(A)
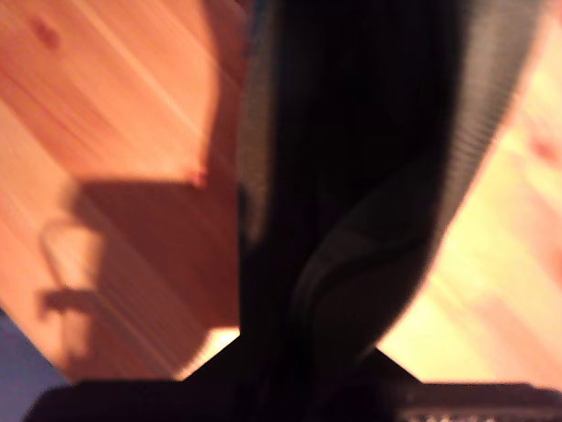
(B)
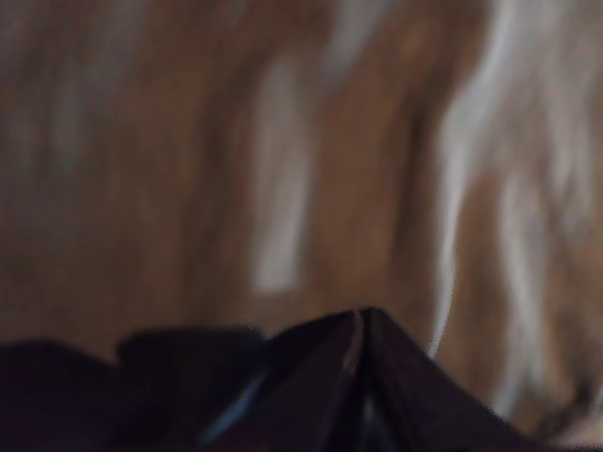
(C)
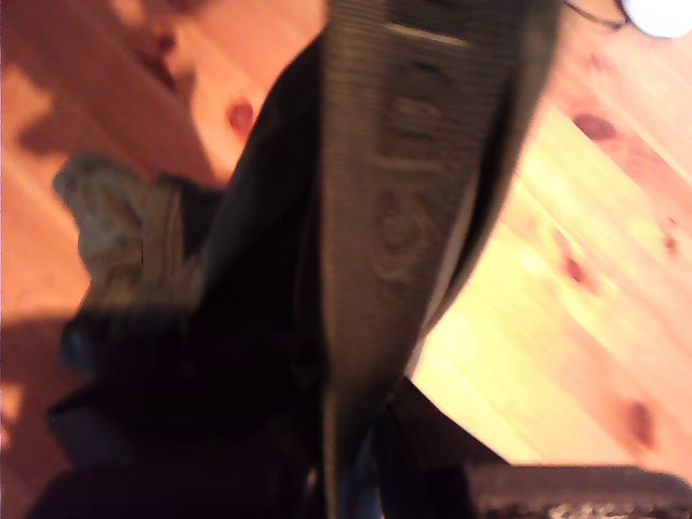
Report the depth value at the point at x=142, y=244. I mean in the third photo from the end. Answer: Around 30.7 cm
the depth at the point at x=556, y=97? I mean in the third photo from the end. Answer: Around 38.4 cm
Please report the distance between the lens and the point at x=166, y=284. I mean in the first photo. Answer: Around 30.5 cm
